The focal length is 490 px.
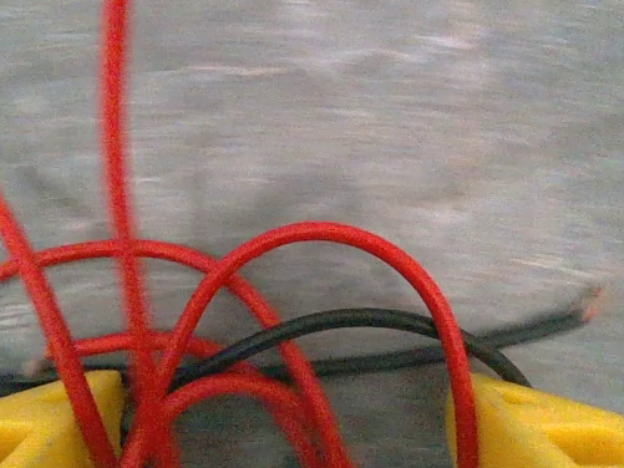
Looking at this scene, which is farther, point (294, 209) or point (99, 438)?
point (294, 209)

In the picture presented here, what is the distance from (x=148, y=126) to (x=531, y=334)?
0.086m

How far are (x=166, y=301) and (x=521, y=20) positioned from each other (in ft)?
0.300

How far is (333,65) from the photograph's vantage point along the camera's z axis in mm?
97

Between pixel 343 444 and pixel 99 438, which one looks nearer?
pixel 99 438

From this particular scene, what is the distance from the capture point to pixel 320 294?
0.097 metres

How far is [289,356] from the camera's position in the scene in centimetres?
9.2

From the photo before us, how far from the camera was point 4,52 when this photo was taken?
3.67 inches

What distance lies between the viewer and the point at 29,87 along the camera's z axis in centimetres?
9.4

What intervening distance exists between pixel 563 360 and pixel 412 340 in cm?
3.0

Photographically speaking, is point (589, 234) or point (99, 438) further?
point (589, 234)

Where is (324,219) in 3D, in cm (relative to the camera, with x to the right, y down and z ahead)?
(0.2, -0.3, 9.7)

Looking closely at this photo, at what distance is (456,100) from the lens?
98 mm

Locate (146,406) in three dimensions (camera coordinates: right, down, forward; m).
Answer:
(-0.028, 0.029, 0.082)

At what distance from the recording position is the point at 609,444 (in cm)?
7.4

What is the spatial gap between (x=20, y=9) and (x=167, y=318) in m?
0.069

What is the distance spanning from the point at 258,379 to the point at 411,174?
4.9cm

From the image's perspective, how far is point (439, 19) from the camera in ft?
0.322

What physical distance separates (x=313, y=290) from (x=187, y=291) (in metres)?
0.025

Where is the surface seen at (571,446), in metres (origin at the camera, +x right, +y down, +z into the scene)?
(0.038, 0.031, 0.074)

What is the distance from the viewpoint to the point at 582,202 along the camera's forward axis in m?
0.100
